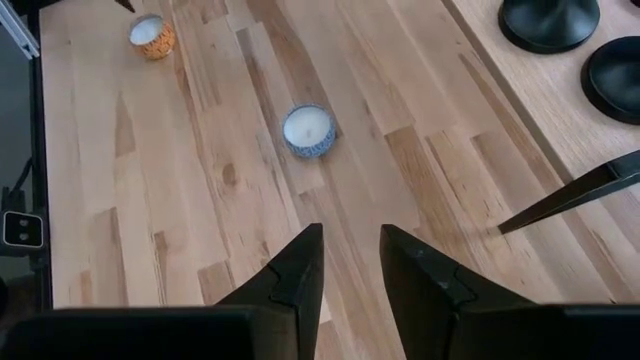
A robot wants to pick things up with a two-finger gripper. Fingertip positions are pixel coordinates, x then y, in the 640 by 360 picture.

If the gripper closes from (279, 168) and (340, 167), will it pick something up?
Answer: No

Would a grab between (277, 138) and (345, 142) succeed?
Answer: Yes

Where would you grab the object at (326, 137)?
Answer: [[280, 150], [341, 124]]

